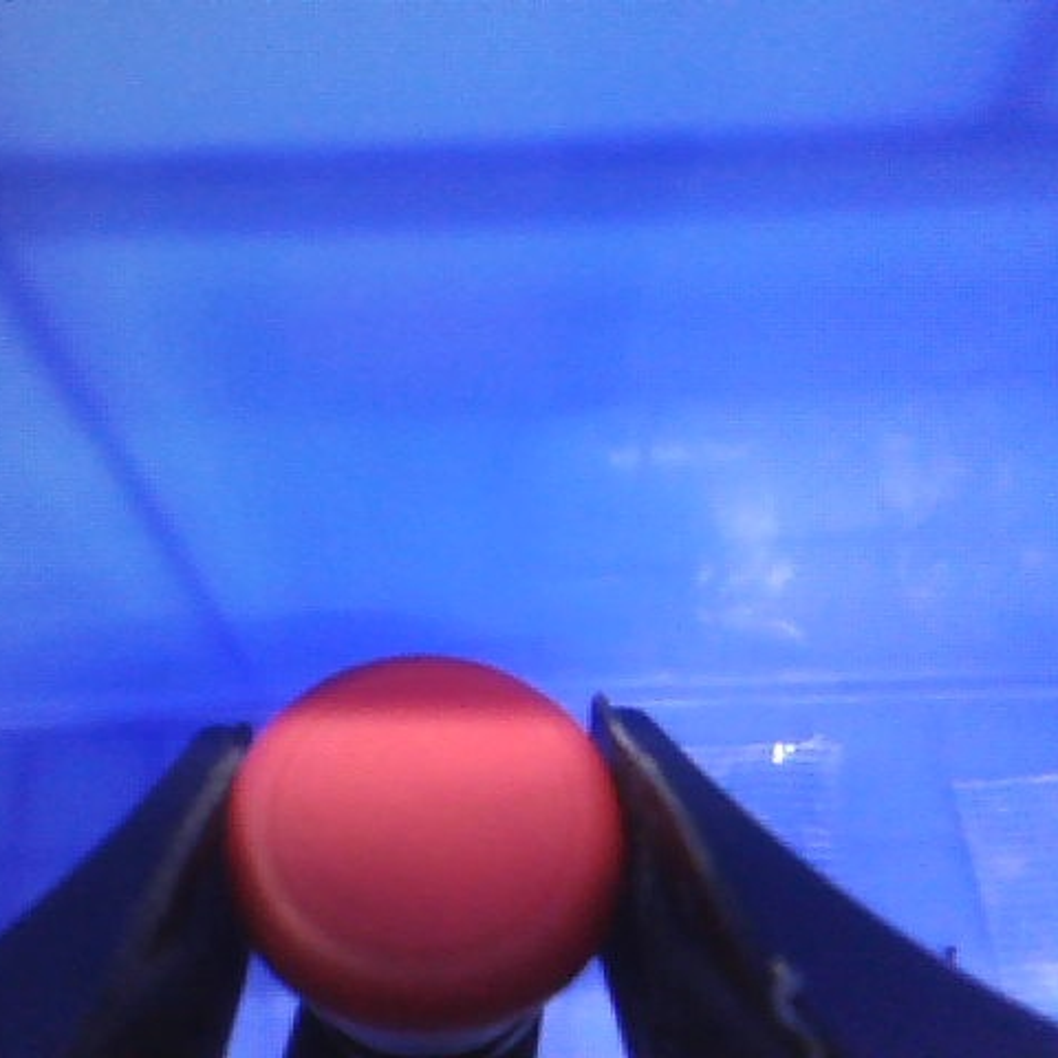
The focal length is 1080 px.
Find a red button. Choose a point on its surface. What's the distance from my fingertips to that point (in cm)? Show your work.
Where the fingertips would meet: pixel (429, 801), depth ≈ 11.7 cm
Red button: pixel (424, 843), depth ≈ 9.9 cm
Ahead = object depth - fingertip depth = 9.9 - 11.7 = -1.8 cm
Right of the fingertips ≈ -0.1 cm
Down from the fingertips ≈ -0.1 cm
Straight-line distance = sqrt(ahead^2 + right^2 + down^2) = sqrt((-1.8)^2 + (-0.1)^2 + (-0.1)^2) = 1.8 cm
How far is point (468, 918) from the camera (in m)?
0.095
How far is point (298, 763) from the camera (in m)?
0.103
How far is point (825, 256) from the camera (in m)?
0.092
